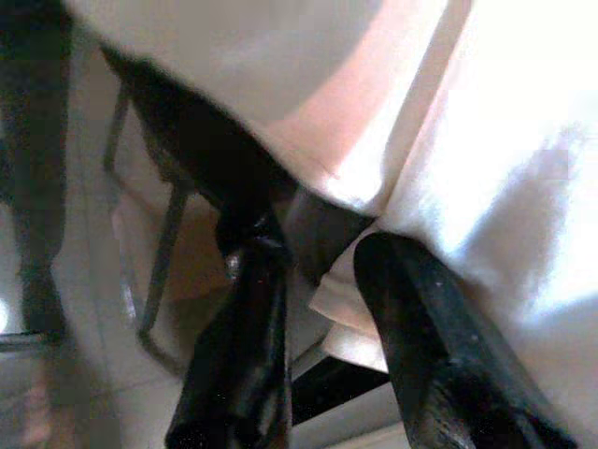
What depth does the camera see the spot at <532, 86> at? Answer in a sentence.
From where the picture was taken, the spot at <532, 86> is about 6.6 cm away.
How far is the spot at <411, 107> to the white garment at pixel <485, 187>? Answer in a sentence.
The 3D distance between the spot at <411, 107> and the white garment at pixel <485, 187> comes to 2.1 cm.
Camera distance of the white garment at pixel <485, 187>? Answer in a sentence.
The z-distance from the camera to the white garment at pixel <485, 187> is 7.1 cm.
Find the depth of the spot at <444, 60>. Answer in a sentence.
From the lens, the spot at <444, 60> is about 6.6 cm away.
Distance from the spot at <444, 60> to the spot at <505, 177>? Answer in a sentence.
The distance from the spot at <505, 177> to the spot at <444, 60> is 2.4 cm.
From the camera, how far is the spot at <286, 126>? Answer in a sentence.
The distance from the camera to the spot at <286, 126> is 7.7 cm.
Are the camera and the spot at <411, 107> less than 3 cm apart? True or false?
False.
